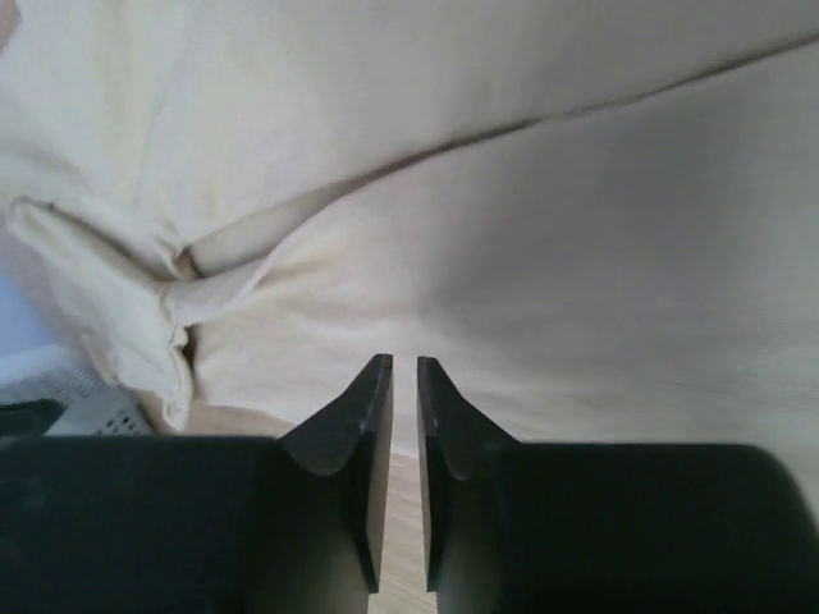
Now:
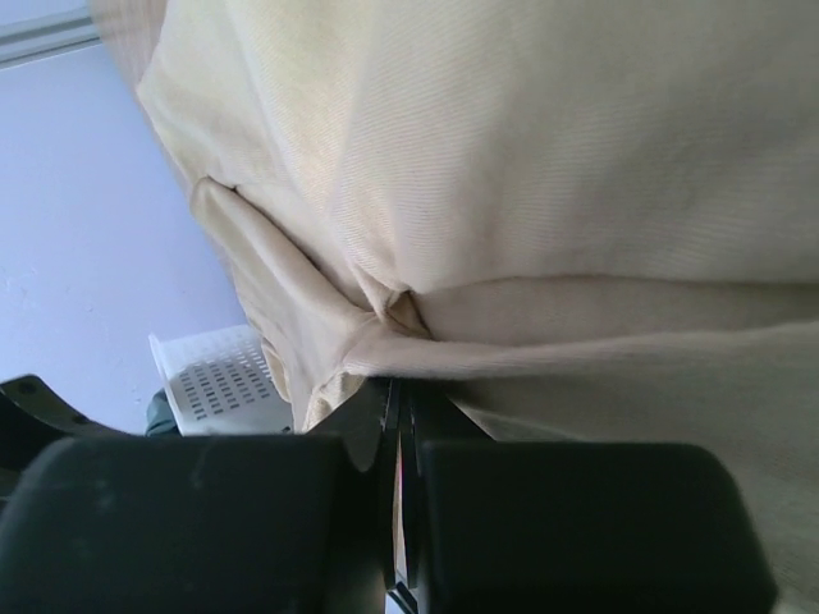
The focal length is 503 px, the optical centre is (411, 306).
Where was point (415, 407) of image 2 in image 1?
on the gripper
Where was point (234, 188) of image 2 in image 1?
[51, 204]
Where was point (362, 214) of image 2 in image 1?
[162, 206]
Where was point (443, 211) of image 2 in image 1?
[200, 198]
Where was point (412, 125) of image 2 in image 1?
[181, 162]
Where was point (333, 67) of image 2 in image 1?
[139, 134]
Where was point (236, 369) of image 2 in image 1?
[50, 380]
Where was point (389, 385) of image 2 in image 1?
on the gripper
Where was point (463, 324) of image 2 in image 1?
[222, 257]
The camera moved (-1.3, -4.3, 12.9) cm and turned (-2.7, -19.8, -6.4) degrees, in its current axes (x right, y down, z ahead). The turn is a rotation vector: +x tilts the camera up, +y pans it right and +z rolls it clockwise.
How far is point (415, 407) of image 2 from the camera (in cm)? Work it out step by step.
In image 1: it moves with the camera, so can't triangulate
Depth ≈ 10.1 cm
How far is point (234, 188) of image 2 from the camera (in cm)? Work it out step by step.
In image 1: (51, 204)
Lens distortion: small
Without the rotation = (51, 204) rotated by (2.7, 19.8, 6.4) degrees = (278, 171)
Shift in x = 278 - 234 = 44 px
Pixels from centre = 278 - 411 = -133 px
Depth = (focal length * move right - pixels from centre * move ahead) / shift = (503 * (-1.3) - (-133) * 12.9) / 44 = (-653.9 - (-1715.7)) / 44 = 1061.8 / 44 = 24.1 cm
